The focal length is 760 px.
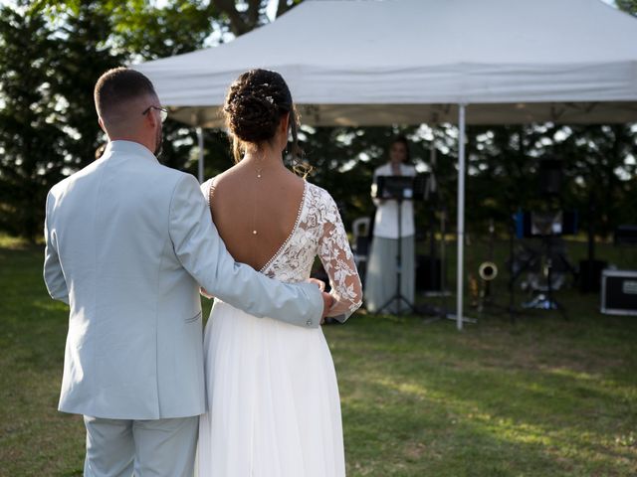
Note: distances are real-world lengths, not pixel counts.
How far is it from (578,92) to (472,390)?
2.78 metres

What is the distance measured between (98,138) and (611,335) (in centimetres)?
1110

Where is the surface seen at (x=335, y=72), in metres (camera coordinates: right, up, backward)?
(0.15, 1.45, -6.56)

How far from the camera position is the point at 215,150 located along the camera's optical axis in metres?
15.1

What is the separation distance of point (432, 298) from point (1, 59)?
10.1m

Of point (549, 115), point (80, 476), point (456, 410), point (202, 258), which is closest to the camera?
point (202, 258)

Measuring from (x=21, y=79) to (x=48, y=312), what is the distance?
826 cm

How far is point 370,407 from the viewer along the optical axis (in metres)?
4.71

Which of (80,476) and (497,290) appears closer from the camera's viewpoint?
(80,476)

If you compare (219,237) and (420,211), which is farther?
(420,211)

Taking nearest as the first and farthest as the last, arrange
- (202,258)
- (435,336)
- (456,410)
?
(202,258), (456,410), (435,336)

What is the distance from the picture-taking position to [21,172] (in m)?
14.6

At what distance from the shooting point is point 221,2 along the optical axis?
40.2ft

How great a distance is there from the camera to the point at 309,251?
235 centimetres

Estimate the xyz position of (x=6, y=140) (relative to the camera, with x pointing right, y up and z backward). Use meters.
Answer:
(-5.99, 1.88, -14.49)

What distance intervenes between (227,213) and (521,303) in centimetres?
716

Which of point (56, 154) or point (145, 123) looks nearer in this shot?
point (145, 123)

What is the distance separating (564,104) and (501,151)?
617cm

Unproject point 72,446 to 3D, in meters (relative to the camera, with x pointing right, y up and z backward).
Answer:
(-1.33, -1.13, -4.08)

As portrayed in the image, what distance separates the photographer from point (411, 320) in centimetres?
764

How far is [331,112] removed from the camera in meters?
9.78

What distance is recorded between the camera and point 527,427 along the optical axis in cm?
440

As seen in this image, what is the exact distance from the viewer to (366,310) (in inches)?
320
